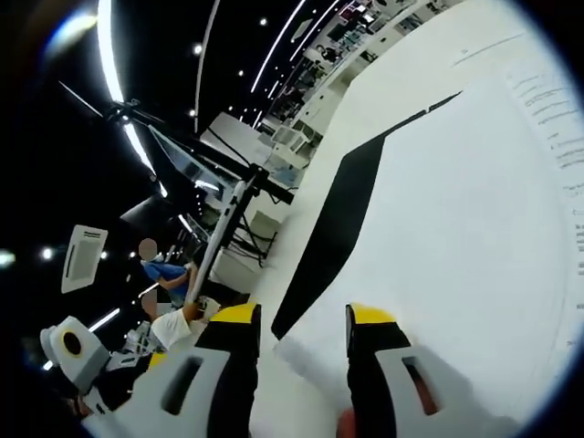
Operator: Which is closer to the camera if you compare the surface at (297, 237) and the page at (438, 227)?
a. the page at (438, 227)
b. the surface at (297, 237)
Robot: a
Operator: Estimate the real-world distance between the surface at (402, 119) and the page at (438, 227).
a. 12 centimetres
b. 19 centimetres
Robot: b
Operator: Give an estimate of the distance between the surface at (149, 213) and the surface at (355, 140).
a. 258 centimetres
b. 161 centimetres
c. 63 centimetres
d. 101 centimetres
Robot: b
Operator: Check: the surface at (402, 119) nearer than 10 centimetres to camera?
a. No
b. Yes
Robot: a
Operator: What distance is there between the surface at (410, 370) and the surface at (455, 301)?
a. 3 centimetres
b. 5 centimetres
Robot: b
